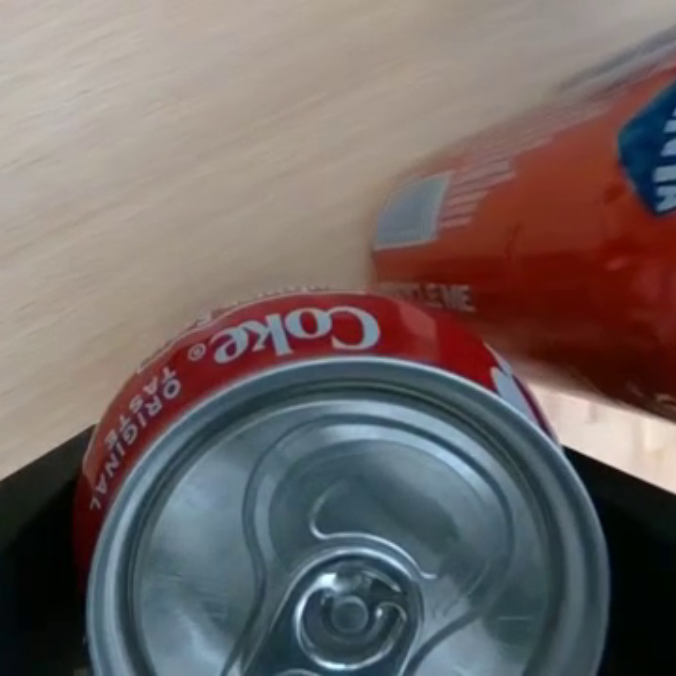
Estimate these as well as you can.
(1) To place a caption next to the Fanta can at (650, 224) inside the gap between the Fanta can at (650, 224) and the gripper, should it sit to the left or right of the Fanta can at (650, 224)?
Solution: left
(2) Could the gripper sweep through the whole right half of the photo and hit the Fanta can at (650, 224)?
Solution: yes
